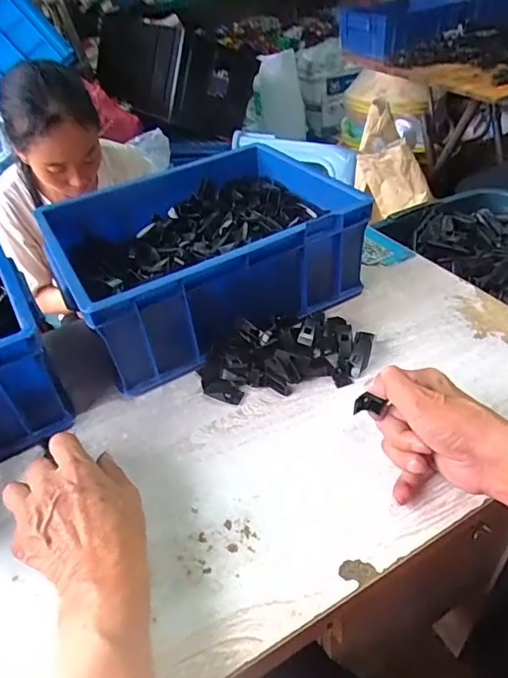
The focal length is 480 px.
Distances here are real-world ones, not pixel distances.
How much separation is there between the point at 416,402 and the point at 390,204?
1434mm

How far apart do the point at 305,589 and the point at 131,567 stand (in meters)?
0.13

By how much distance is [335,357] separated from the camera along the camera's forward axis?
52.4 centimetres

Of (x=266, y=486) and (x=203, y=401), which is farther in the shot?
(x=203, y=401)

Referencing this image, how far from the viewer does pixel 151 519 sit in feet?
1.35

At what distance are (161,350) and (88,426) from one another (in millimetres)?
108

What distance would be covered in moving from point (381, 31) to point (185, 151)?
2.959ft

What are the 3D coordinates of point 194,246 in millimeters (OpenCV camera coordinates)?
(-78, -122, 637)

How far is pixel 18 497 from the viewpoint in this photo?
0.38 meters

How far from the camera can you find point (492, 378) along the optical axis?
48.9cm

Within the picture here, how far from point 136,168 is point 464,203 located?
725mm

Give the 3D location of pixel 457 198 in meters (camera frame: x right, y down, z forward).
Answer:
(0.381, -0.263, 0.907)

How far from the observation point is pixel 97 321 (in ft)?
1.47

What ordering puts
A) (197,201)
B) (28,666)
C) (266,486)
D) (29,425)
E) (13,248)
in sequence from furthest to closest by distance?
(13,248) > (197,201) > (29,425) > (266,486) > (28,666)

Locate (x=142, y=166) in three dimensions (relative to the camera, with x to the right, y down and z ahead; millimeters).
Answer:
(-269, -416, 1168)

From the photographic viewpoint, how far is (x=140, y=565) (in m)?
0.35

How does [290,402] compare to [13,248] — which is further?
[13,248]

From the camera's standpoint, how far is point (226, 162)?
0.70 metres

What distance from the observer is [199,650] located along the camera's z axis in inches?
13.15

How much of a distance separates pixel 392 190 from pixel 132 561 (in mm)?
1524

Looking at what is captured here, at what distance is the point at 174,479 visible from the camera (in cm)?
44.0

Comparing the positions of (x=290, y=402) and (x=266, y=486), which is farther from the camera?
(x=290, y=402)

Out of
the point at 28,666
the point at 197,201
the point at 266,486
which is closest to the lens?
the point at 28,666
